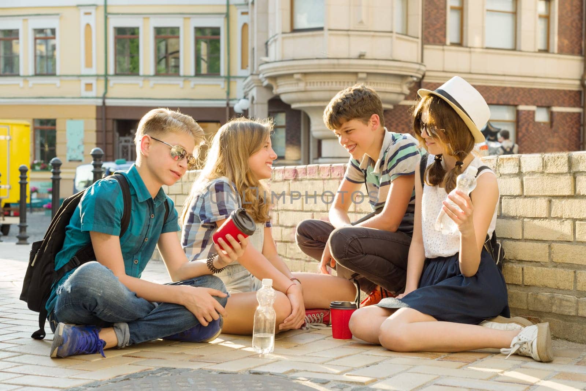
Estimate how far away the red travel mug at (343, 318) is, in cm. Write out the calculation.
Opposite edges: (343, 301), (343, 339)
Actual span ≈ 23.3 cm
Span in pixels = 339 − 301 = 38 px
Focal length ≈ 710 px
Depth = focal length × actual span ÷ span in pixels = 710 × 23.3 ÷ 38 = 435.3 cm
